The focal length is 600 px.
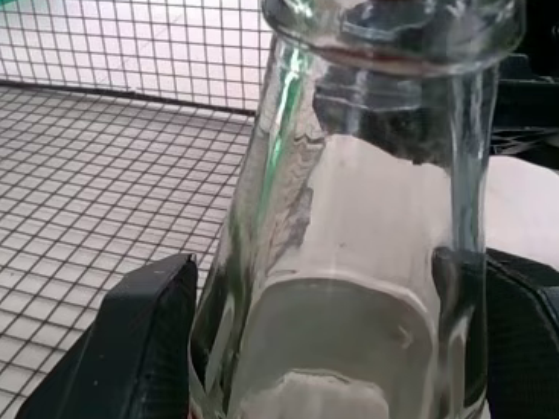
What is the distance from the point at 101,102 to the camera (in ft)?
1.426

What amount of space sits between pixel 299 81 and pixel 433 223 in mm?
25

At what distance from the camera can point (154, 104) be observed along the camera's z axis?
435 millimetres

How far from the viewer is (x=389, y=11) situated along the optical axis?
69mm

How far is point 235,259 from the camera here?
85 millimetres

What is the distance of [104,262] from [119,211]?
0.044 m

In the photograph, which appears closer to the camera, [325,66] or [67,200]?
[325,66]

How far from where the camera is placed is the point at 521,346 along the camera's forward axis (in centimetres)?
8.0

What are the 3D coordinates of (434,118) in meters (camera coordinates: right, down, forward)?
(0.019, -0.011, 0.073)

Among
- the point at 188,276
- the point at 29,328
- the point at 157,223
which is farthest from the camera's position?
the point at 157,223

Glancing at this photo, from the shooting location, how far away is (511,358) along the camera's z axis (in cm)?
8.3

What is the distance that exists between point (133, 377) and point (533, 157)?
13.6cm

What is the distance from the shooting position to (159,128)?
15.92 inches

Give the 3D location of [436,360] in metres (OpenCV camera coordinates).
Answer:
(0.021, 0.020, 0.079)

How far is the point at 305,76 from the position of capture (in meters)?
0.077

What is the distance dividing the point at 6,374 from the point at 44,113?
241 millimetres

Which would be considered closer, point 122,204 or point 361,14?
point 361,14

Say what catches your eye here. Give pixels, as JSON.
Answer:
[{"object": "glass bottle", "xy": [361, 305]}]
